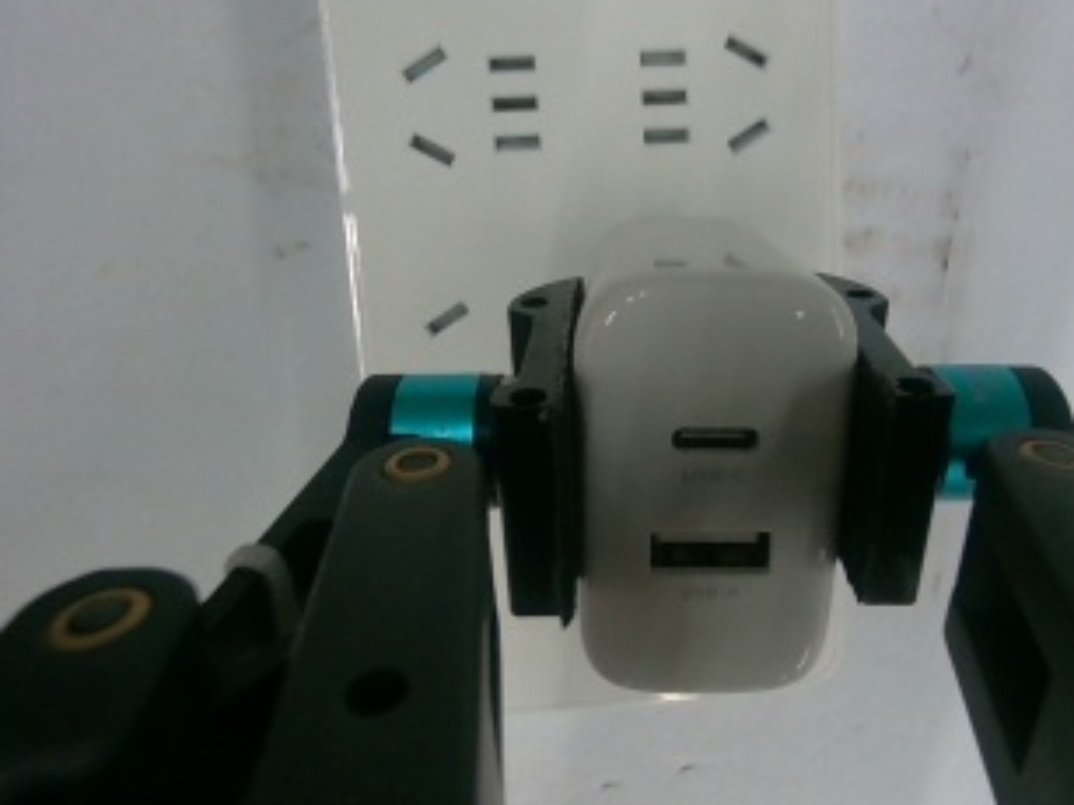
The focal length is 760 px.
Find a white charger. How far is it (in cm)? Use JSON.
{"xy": [704, 491], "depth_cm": 9.4}
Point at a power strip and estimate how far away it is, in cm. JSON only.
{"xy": [397, 190], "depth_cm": 12.6}
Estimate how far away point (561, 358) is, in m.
0.09
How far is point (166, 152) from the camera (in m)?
0.15
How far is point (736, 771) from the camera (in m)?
0.18
